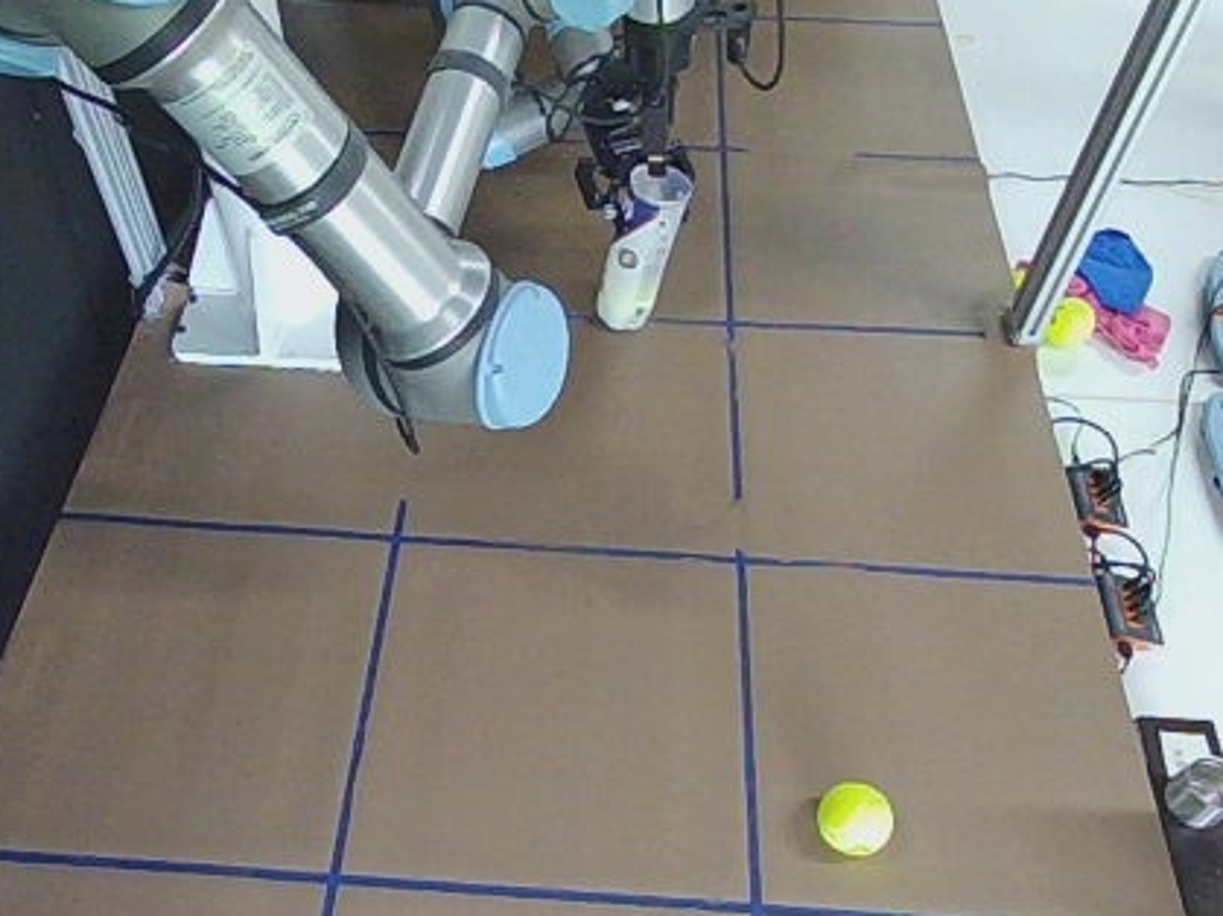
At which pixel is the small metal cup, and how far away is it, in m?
(1204, 792), 1.086 m
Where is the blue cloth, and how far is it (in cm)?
(1116, 269), 166.9 cm
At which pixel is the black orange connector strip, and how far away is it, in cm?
(1128, 596), 128.8 cm
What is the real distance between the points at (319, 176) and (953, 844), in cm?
82.6
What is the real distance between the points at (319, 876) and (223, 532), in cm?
44.2
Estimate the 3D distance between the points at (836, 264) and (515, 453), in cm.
58.5
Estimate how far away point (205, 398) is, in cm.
138.5
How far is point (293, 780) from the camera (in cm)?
108.4
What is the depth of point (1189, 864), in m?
1.06
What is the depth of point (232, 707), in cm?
112.9
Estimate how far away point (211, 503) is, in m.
1.29
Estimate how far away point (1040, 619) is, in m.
1.19
